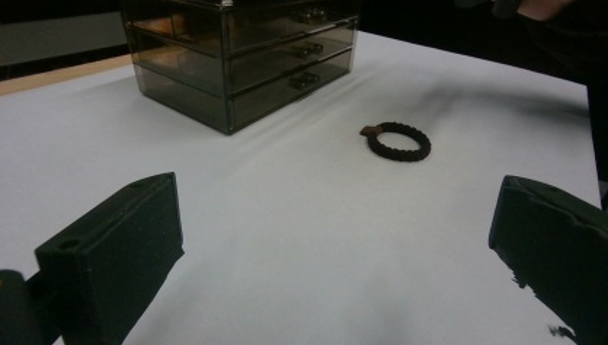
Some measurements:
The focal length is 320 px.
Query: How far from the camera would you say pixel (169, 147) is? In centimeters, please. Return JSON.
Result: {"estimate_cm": 26.2}
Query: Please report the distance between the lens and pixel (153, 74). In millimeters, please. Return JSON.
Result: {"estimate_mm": 304}
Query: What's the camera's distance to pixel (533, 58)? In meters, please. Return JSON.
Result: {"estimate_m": 0.520}
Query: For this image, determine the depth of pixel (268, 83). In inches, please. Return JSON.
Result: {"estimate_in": 11.8}
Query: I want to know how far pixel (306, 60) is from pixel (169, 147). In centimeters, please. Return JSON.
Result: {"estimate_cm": 16.9}
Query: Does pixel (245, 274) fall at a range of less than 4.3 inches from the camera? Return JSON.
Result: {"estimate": false}
